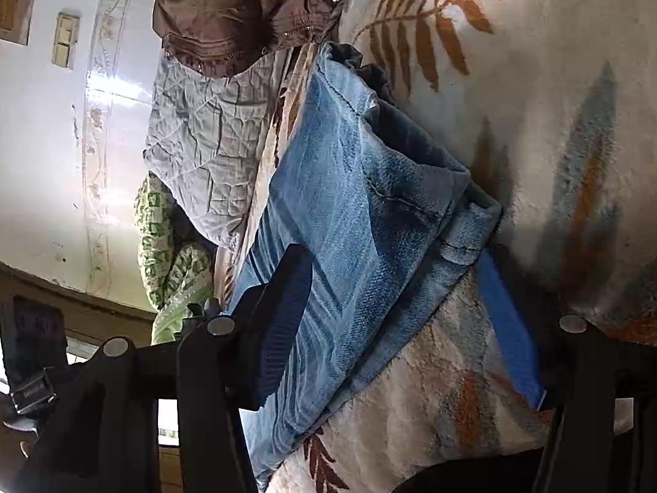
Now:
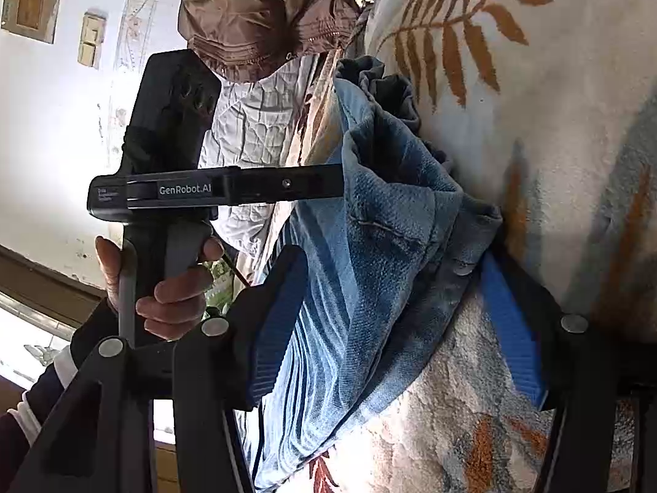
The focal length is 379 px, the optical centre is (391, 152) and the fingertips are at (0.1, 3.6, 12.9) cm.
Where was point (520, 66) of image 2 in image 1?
[487, 53]
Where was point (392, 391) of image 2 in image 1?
[381, 360]
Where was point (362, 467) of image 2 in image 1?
[358, 438]
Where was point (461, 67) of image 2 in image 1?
[433, 55]
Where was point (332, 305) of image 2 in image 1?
[318, 283]
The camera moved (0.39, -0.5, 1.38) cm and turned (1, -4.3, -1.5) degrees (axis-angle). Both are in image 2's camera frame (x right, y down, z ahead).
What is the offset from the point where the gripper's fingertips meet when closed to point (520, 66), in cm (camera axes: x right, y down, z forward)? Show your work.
Same point in image 1: (487, 53)
Lens distortion: small
Corrected for the turn = (487, 53) rotated by (-1, 4.3, 1.5) degrees = (520, 61)
Disparity in y = 61 - 66 = -5 px, too small to triangulate
Estimated depth: about 12.1 cm
Right of the camera: about 4.4 cm
Down from the camera: about -2.9 cm
From the fingertips = (right, down, depth) - fingertips = (4.4, -2.9, 12.1) - (0.1, 3.6, 12.9) = (4.3, -6.5, -0.8) cm
Between the fingers? no
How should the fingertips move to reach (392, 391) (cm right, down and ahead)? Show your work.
Same point in image 1: (381, 360)
Lens distortion: too large to triangulate
Estimated depth: about 13.4 cm
Right of the camera: about 0.1 cm
Down from the camera: about 9.8 cm
From the fingertips = (right, down, depth) - fingertips = (0.1, 9.8, 13.4) - (0.1, 3.6, 12.9) = (0.0, 6.2, 0.5) cm
Between the fingers? no
